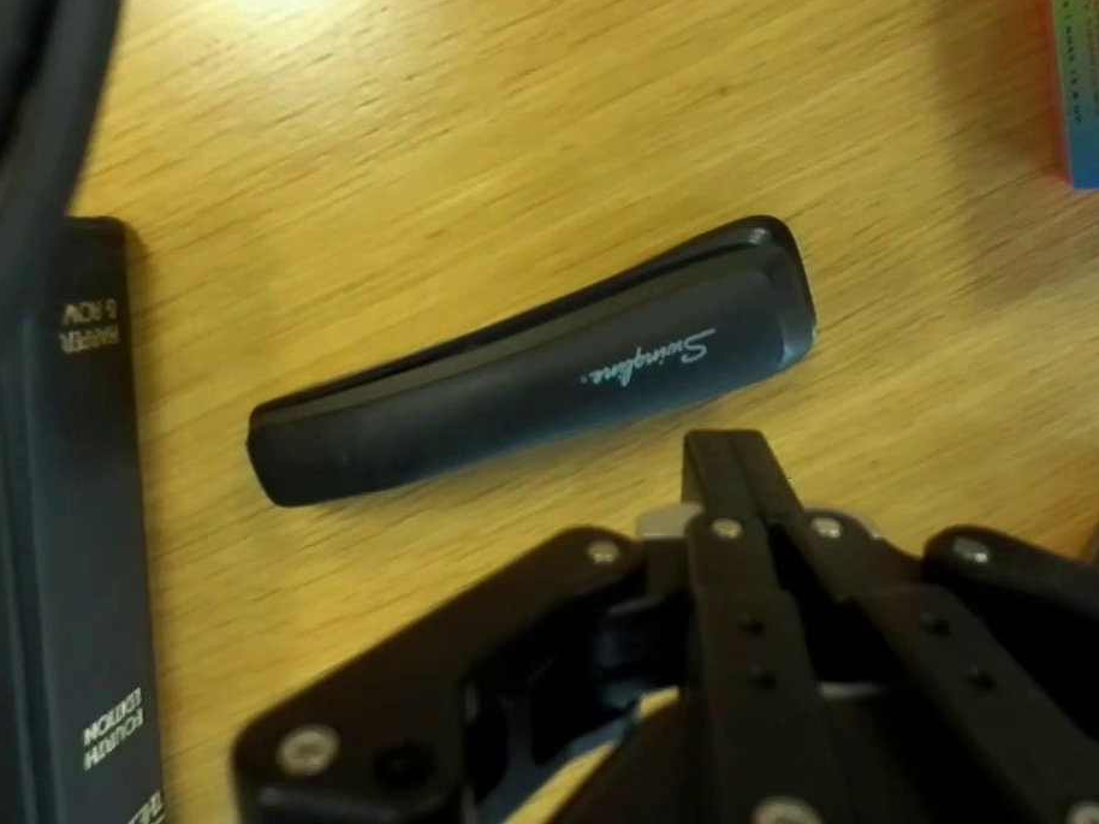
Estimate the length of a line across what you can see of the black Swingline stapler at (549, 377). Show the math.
Real span ≈ 15.8 cm
Edges: (264, 488), (806, 278)
Span in the image = √((806 − 264)² + (488 − 278)²) = 581 px
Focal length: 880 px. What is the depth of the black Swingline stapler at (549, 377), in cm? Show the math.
Depth = focal length × real span ÷ span in the image = 880 × 15.8 ÷ 581 = 23.9 cm
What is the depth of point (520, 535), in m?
0.285
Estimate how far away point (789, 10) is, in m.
0.257
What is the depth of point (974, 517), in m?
0.289
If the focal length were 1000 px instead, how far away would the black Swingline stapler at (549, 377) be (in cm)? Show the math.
Depth = focal length × real span ÷ span in the image = 1000 × 15.8 ÷ 581 = 27.2 cm
